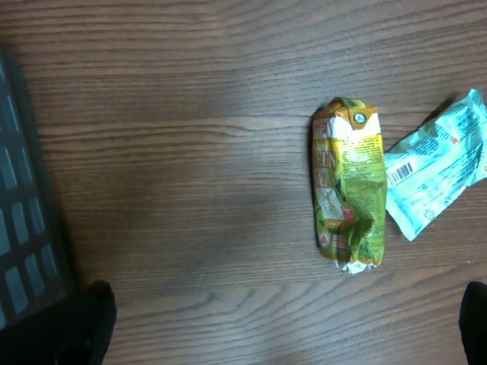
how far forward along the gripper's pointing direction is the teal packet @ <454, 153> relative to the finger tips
207 millimeters
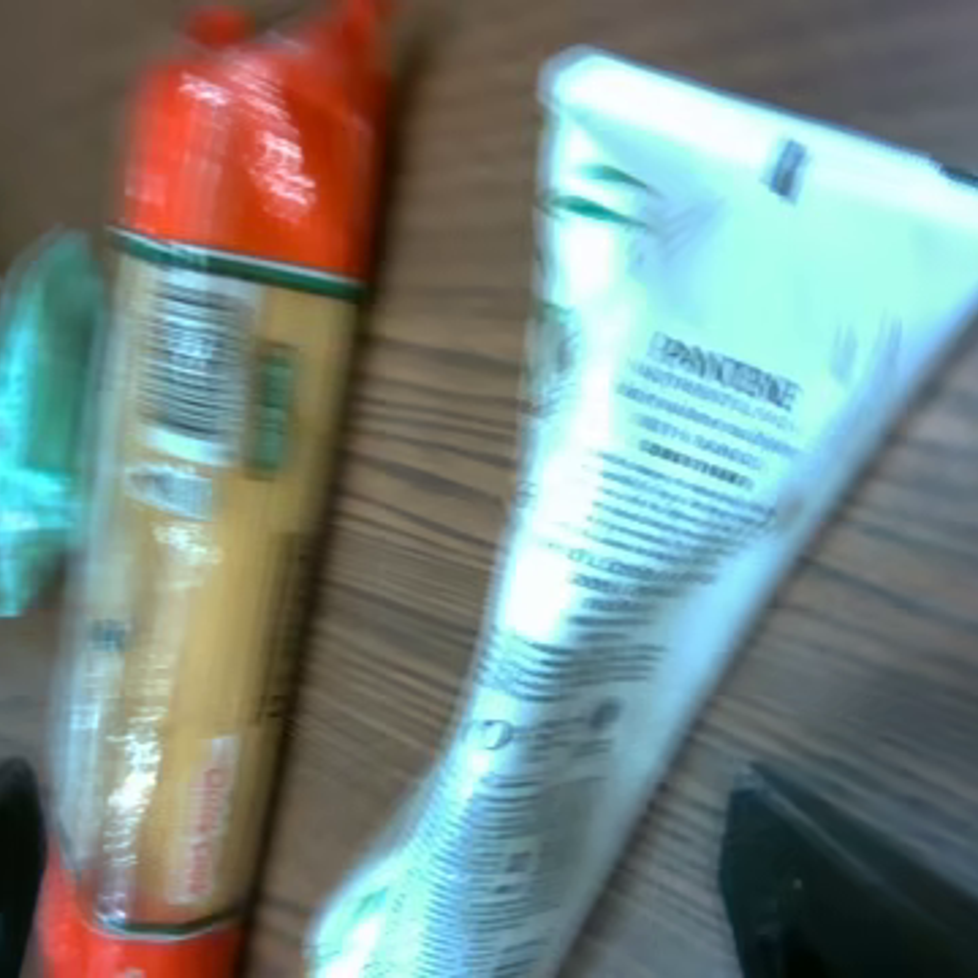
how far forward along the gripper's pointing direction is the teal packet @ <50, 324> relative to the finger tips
176 millimeters
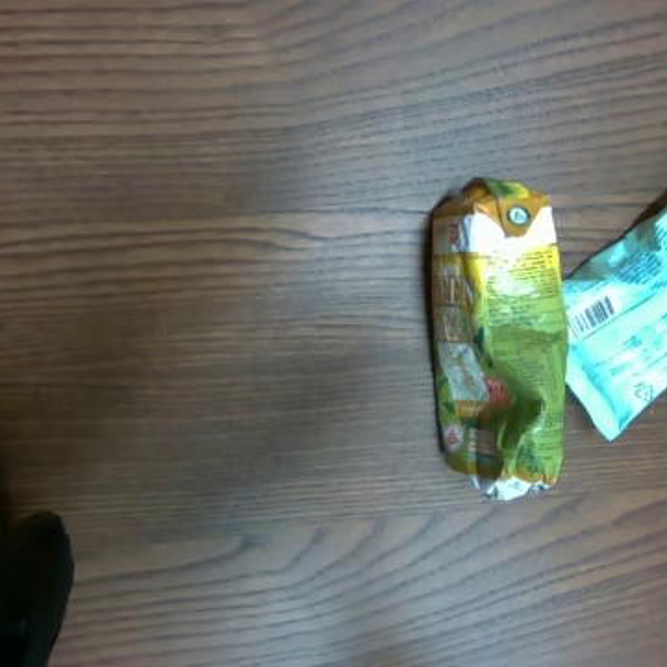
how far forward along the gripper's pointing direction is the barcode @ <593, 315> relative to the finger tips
198 millimeters
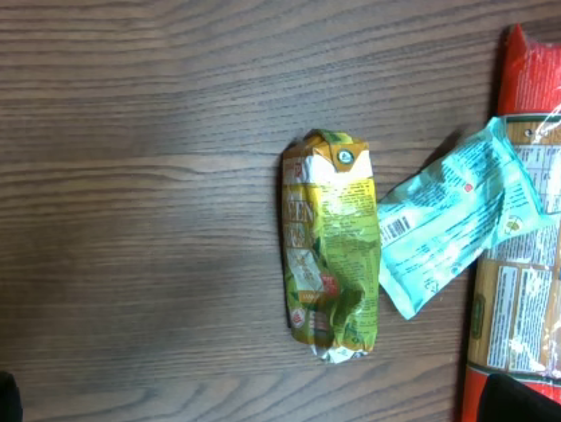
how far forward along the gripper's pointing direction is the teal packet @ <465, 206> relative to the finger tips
202 millimeters
